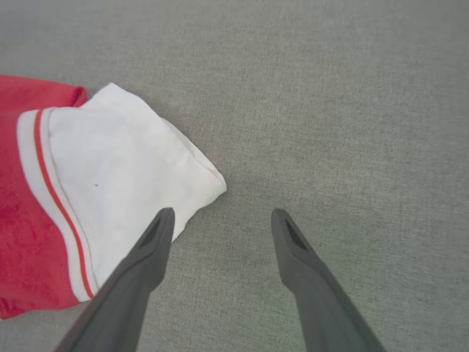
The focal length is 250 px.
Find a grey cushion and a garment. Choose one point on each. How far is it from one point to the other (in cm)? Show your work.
Grey cushion: pixel (351, 98), depth ≈ 18.4 cm
Garment: pixel (8, 239), depth ≈ 16.1 cm
Difference in the image plane ≈ 26.1 cm
Depth difference = 18.4 - 16.1 = 2.3 cm
Distance = √(difference in the image plane² + depth difference²) = √(26.1² + 2.3²) = 26.2 cm
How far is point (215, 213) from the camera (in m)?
0.173
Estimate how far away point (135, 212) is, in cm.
16.2
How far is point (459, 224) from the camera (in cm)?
15.2
